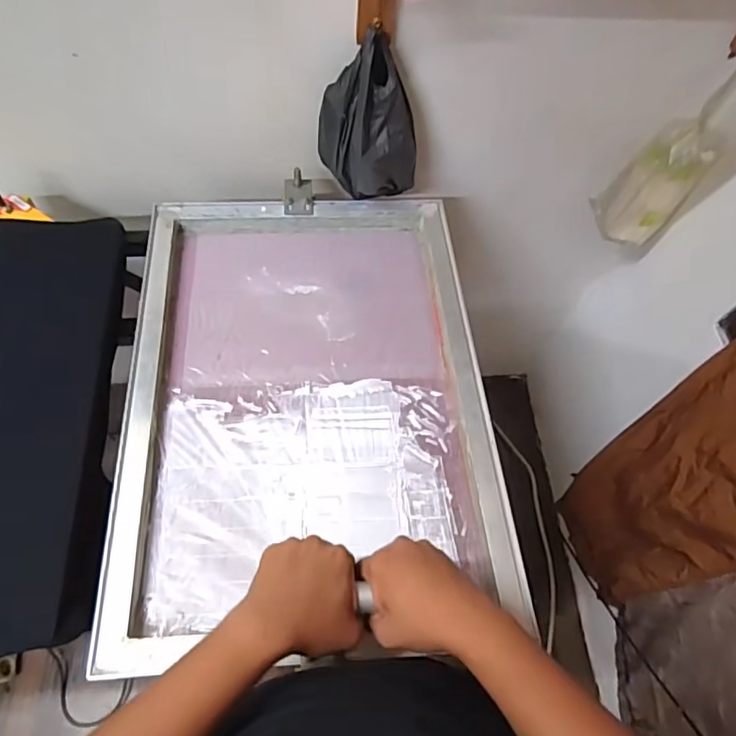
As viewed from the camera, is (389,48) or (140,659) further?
(389,48)

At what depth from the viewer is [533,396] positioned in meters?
1.66

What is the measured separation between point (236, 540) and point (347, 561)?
0.626ft

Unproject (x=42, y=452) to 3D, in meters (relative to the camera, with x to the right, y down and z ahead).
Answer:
(-0.412, 0.107, 0.659)

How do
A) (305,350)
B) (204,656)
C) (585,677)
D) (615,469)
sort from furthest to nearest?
(585,677) → (615,469) → (305,350) → (204,656)

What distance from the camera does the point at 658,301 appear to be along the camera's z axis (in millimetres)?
1089

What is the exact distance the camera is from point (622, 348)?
120.4 cm

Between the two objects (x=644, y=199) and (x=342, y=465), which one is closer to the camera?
(x=342, y=465)

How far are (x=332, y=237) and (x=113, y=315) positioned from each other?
0.36 m

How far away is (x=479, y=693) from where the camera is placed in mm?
419

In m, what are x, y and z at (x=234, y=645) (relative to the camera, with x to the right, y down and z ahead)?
(-0.102, 0.211, 0.400)

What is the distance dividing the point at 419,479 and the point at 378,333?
0.732 feet

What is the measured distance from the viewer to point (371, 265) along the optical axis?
2.761 feet

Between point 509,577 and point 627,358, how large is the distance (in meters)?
0.75

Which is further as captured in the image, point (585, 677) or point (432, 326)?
point (585, 677)

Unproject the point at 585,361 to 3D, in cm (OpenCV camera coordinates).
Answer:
(52.1, -1.5, 133.4)

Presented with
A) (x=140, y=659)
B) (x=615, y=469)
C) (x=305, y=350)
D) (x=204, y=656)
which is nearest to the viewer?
(x=204, y=656)

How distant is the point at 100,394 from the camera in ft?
2.39

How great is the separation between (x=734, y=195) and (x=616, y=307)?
338 mm

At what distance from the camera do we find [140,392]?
67.9 centimetres

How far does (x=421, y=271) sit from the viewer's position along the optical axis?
0.84m

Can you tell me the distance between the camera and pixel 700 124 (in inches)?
35.34

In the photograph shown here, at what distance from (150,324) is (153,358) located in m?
0.06
